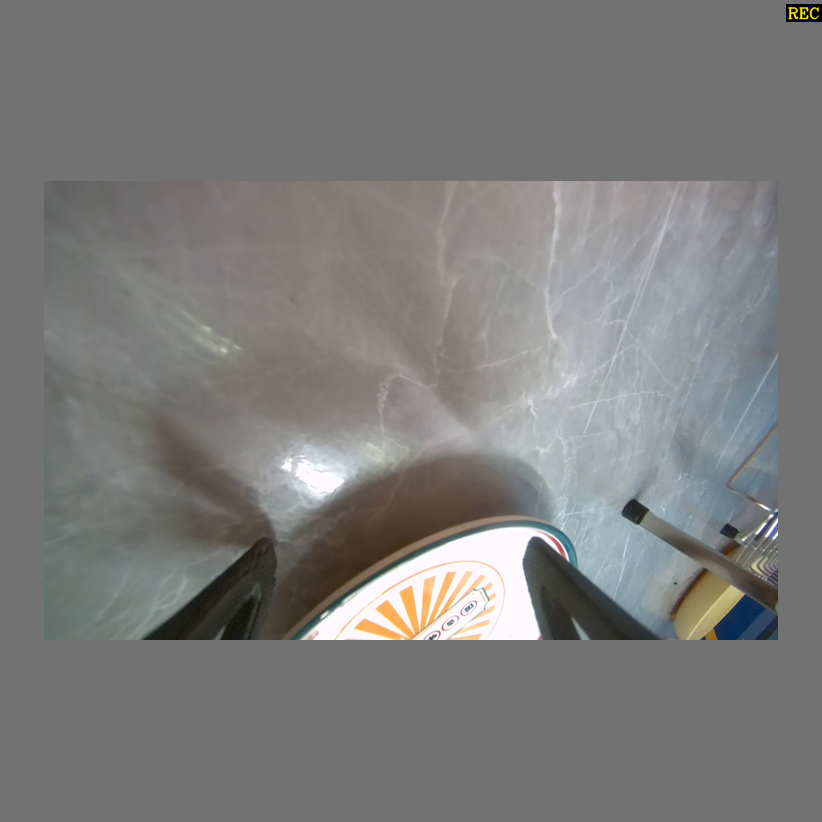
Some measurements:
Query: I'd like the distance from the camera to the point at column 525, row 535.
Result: approx. 5.3 inches
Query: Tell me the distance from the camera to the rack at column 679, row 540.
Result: approx. 7.0 inches
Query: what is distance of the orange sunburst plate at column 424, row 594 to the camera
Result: approx. 5.3 inches
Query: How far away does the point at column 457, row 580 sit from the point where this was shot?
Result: approx. 5.5 inches
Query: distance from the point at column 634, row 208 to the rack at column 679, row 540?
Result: approx. 7.9 inches
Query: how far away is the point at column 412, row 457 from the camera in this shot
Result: approx. 4.3 inches
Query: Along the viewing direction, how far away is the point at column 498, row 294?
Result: approx. 3.8 inches
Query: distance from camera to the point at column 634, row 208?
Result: approx. 4.2 inches
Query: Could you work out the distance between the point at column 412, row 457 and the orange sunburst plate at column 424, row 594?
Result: approx. 3.0 inches
